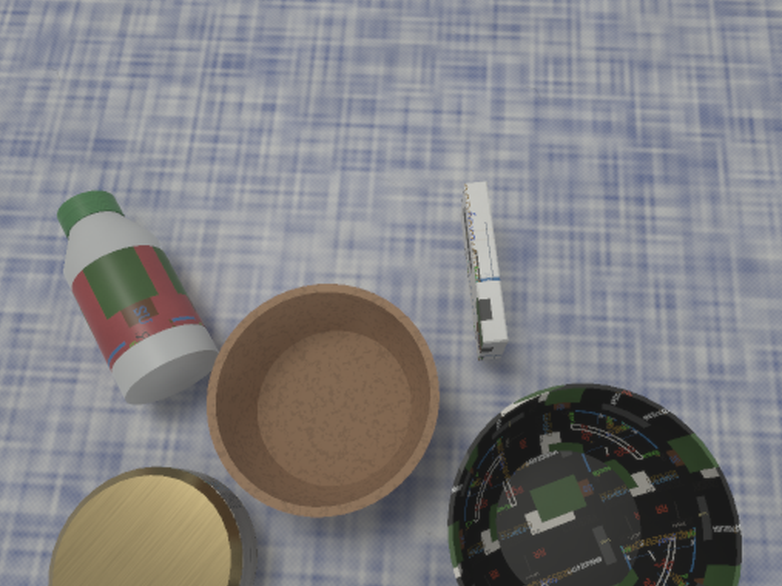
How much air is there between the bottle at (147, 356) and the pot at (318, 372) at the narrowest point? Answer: 1cm
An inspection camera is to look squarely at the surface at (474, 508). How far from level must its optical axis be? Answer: 29°
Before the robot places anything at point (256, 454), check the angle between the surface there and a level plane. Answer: 70°
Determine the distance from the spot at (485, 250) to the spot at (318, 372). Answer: 10cm
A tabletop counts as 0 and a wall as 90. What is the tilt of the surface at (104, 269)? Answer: 1°
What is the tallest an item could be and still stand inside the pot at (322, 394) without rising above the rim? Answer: 4cm
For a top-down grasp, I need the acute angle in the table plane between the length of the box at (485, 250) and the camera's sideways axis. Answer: 85°
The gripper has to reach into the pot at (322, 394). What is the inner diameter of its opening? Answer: 10cm
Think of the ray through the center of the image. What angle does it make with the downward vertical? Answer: 18°
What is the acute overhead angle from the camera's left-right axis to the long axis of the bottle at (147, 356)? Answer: 59°
